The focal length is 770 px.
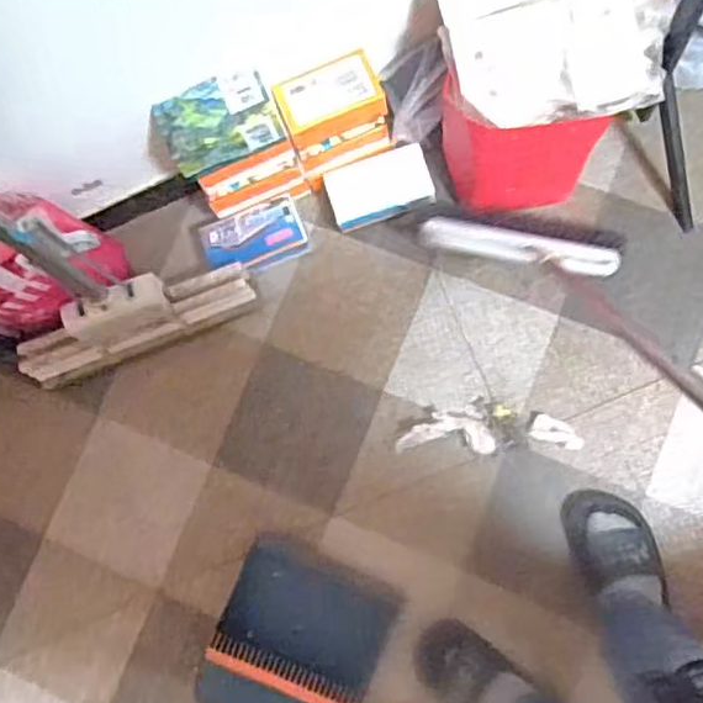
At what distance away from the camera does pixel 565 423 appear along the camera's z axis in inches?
46.48

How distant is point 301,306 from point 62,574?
589 mm

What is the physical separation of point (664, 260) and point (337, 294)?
519 mm

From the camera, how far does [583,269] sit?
102.4 centimetres

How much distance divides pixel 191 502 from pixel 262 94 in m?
0.682

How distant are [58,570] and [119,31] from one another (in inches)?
33.28

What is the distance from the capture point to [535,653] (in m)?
1.126

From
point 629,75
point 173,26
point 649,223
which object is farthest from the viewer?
point 649,223

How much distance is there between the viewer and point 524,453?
118.0 cm

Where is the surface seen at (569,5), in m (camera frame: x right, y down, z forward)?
(0.271, -0.431, 0.953)

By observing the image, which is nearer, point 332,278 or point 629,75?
point 629,75

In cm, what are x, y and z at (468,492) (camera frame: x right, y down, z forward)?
(17.9, 21.6, 117.9)

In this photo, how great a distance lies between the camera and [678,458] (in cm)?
115.5

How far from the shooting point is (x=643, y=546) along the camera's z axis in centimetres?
110.4

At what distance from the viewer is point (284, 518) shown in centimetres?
122.2

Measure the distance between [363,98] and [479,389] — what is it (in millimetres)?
471

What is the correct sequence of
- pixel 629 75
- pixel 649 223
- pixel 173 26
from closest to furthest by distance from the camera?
1. pixel 629 75
2. pixel 173 26
3. pixel 649 223

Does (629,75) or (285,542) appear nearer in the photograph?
(629,75)

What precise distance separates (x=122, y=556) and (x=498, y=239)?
81.3 cm

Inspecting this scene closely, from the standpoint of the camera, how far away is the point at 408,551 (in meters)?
1.180

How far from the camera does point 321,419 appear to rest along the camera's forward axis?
124.3 cm

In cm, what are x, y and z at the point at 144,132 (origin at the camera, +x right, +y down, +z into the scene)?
(-30.9, -32.7, 115.6)

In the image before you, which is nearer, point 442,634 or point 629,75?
point 629,75
